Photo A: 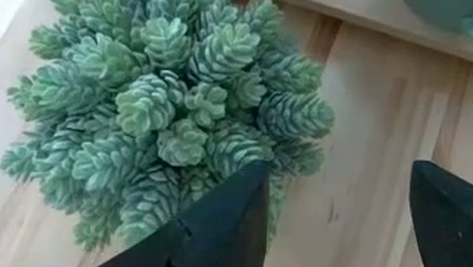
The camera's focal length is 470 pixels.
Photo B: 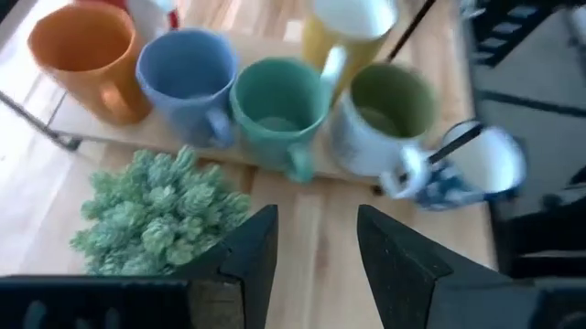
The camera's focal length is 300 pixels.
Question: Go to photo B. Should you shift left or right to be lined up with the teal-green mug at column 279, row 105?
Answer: left

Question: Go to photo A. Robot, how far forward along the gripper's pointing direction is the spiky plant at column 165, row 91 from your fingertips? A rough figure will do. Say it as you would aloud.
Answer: seven centimetres

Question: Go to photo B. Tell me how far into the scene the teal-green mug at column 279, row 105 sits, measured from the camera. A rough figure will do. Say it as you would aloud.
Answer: thirty-four centimetres

